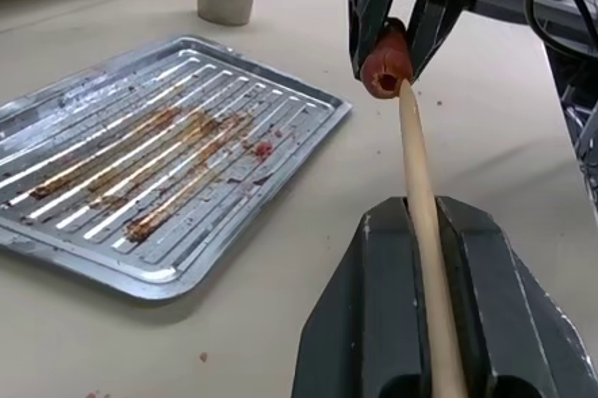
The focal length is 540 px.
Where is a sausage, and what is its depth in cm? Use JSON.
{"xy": [384, 71], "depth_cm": 16.7}
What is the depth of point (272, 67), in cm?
43.0
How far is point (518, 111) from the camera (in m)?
0.474
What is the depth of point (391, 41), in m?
0.176
